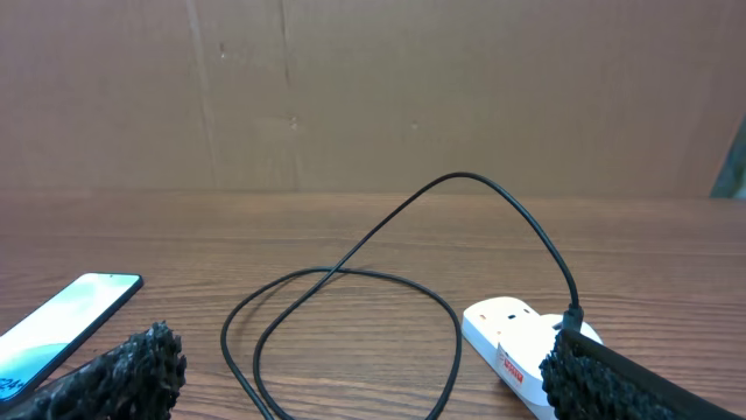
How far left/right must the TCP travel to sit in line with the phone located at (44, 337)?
left by 29.6 centimetres

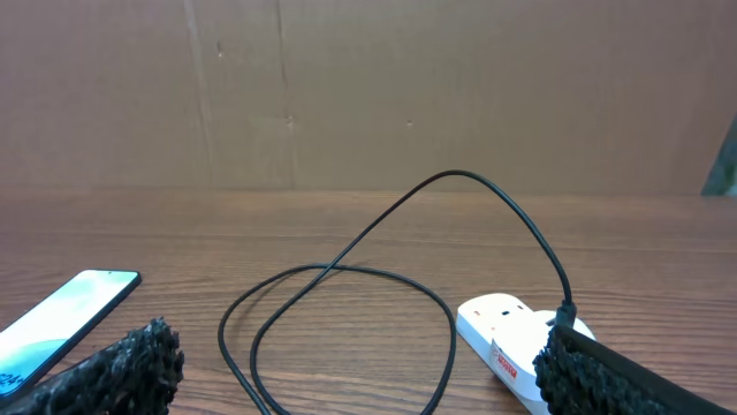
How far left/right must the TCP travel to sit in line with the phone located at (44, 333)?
left by 29.5 centimetres

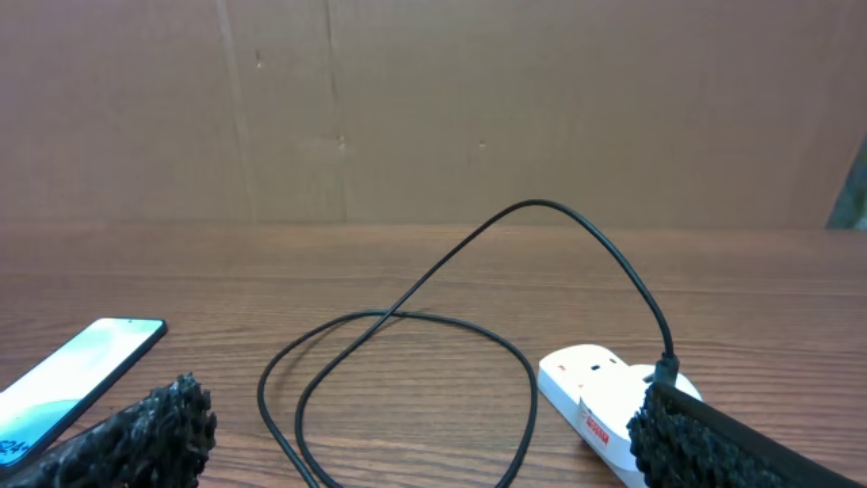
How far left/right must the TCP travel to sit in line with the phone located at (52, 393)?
left by 29.5 centimetres

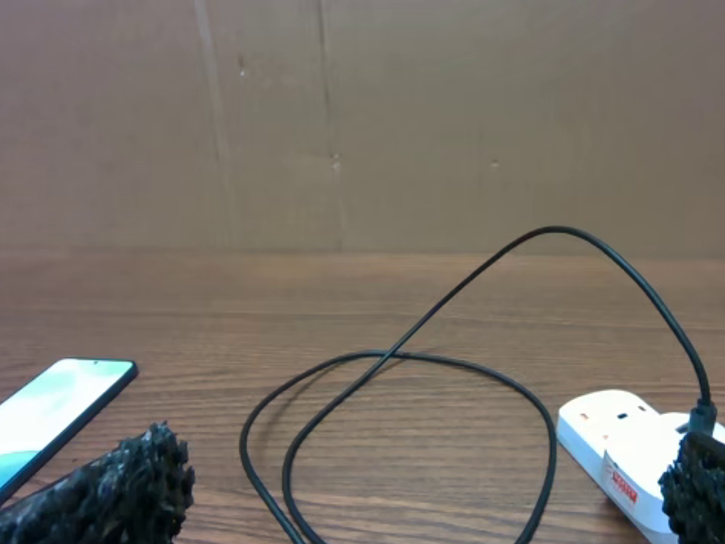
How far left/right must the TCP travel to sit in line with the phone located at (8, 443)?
left by 29.5 centimetres

